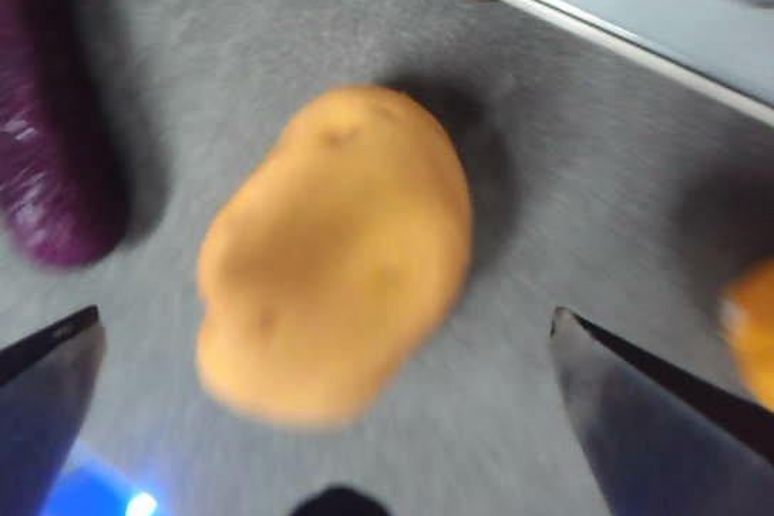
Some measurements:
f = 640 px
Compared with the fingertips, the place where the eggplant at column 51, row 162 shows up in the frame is higher.
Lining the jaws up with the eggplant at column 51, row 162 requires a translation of 3.3 inches to the left and 0.5 inches up.
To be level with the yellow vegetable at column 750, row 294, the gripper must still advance 0.7 inches.
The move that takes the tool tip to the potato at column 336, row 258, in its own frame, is 0.1 inches to the right, 0.3 inches up and 0.7 inches forward.
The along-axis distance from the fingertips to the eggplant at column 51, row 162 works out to 2.8 inches.
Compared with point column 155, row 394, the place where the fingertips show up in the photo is higher.
